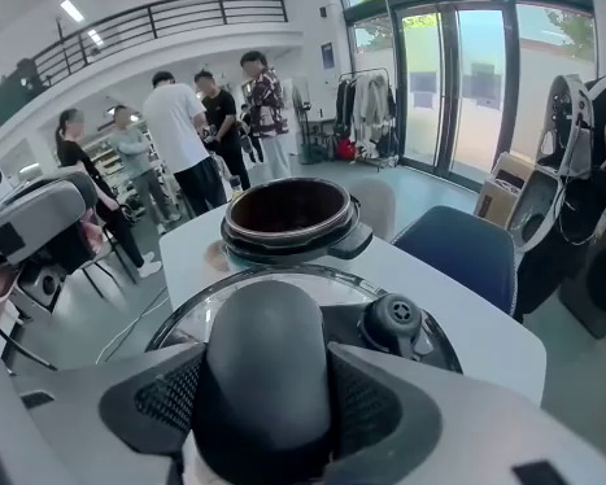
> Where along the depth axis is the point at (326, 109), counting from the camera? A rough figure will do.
About 428 centimetres from the camera.
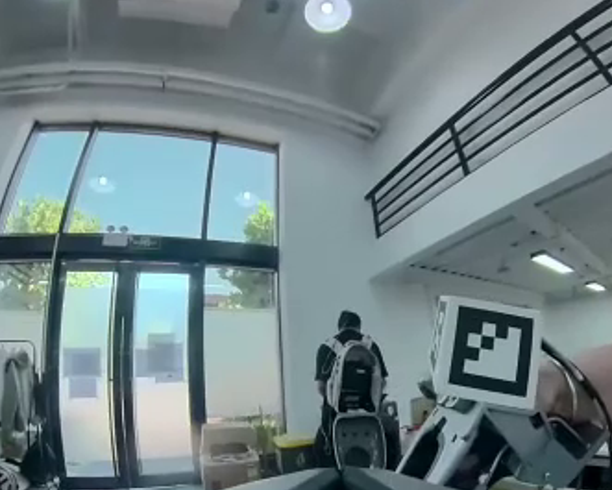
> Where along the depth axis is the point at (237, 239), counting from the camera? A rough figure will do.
About 421 centimetres from the camera.
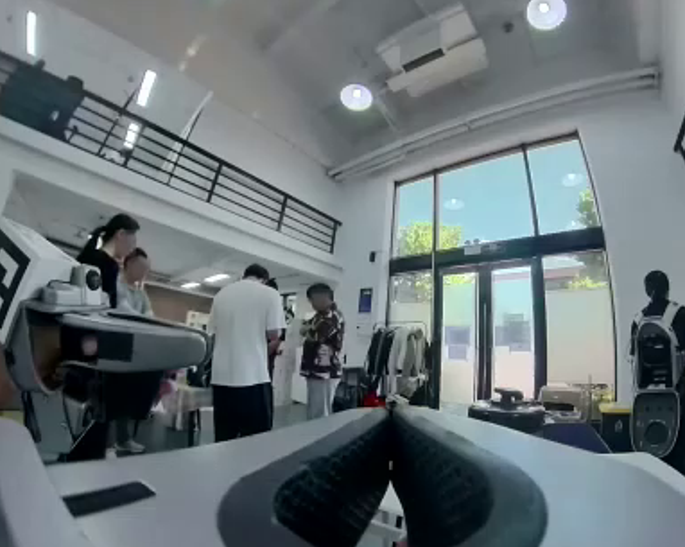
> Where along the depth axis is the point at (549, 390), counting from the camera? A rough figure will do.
About 279 centimetres from the camera.
